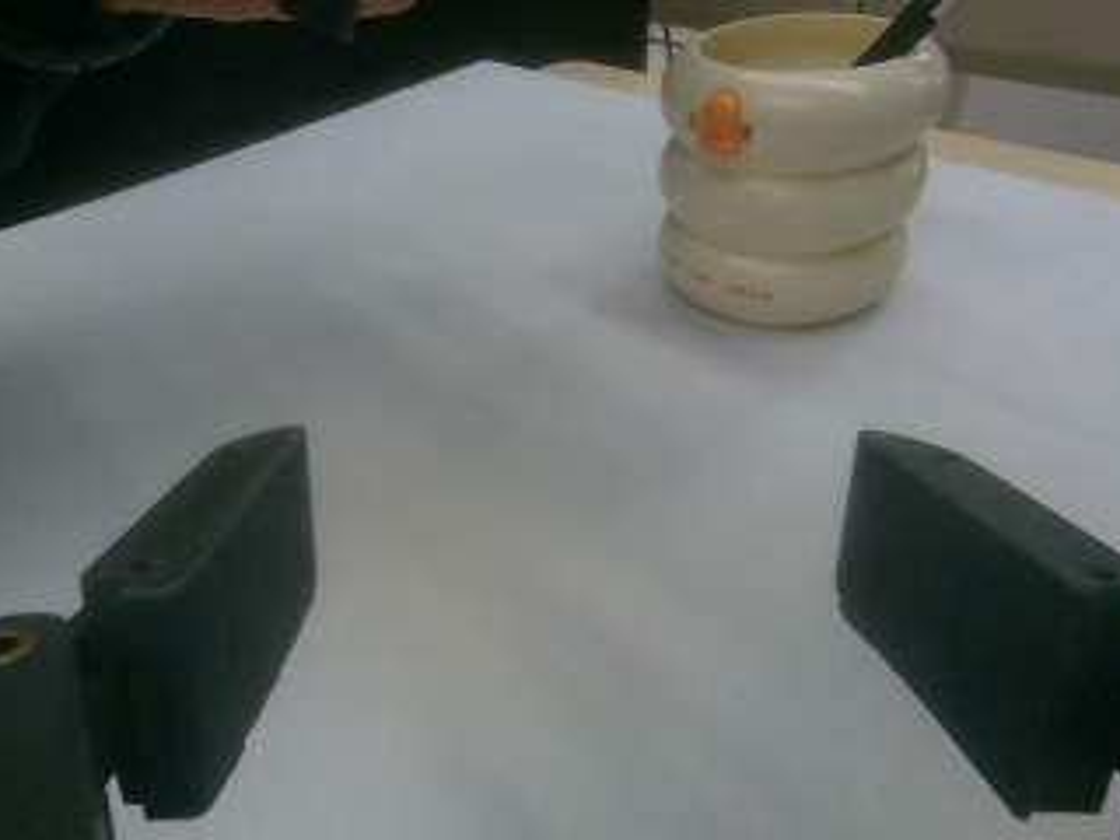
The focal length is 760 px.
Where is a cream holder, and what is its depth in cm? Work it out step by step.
Location: (792, 159)
Edges: (663, 169), (925, 169)
Size in pixels = 925 - 663 = 262 px
Real size ≈ 9.6 cm
Depth = focal length · real size / size in pixels = 760 · 9.6 / 262 = 27.8 cm
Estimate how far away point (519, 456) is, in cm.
27.0
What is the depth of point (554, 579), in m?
0.228
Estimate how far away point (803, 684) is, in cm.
19.4
